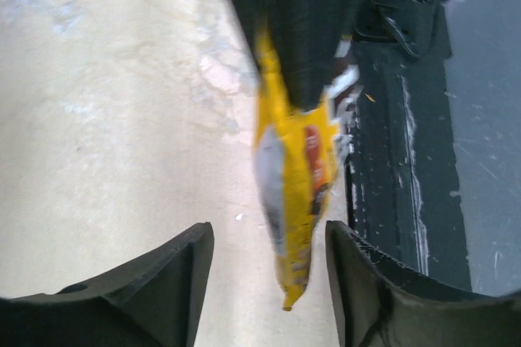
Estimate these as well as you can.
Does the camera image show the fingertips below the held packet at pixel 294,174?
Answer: Yes.
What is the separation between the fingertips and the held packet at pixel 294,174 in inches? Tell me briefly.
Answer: Looks like 2.5 inches.
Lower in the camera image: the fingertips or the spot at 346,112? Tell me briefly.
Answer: In the camera image, the fingertips appear lower than the spot at 346,112.
